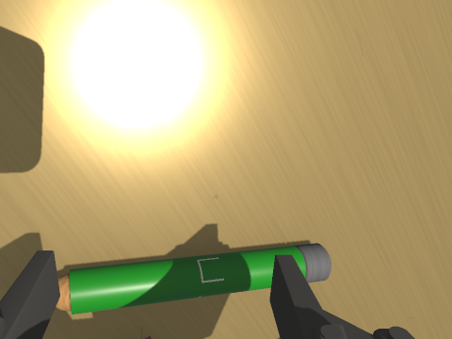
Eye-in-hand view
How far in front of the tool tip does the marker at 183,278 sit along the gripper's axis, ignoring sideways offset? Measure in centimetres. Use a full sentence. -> Projected onto the approach axis, the distance from the fingertips to the marker at 183,278 comes to 1.9 cm.
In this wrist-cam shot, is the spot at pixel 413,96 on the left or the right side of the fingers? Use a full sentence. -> In the photo, the spot at pixel 413,96 is found to the right of the gripper.
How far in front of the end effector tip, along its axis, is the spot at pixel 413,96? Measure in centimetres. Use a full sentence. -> Along the tool axis, the spot at pixel 413,96 sits beyond the tool tip by 7.7 cm.
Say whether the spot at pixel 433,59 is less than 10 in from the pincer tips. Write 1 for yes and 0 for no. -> 1
